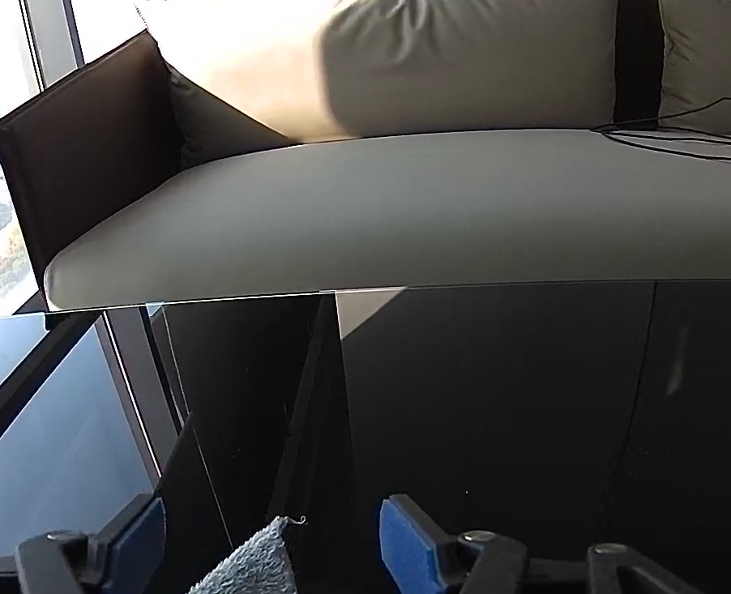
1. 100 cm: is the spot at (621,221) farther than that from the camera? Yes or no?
no
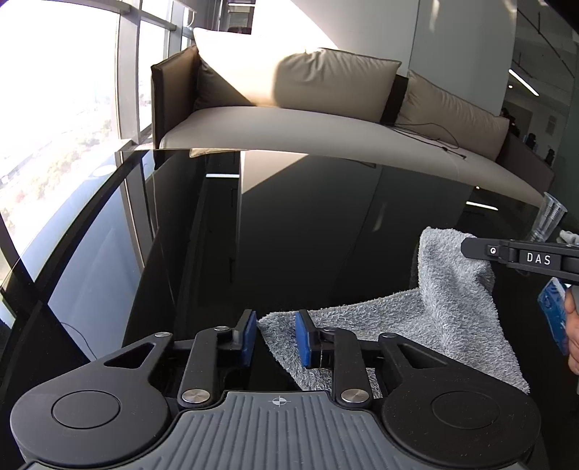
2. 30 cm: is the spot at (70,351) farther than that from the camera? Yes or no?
no
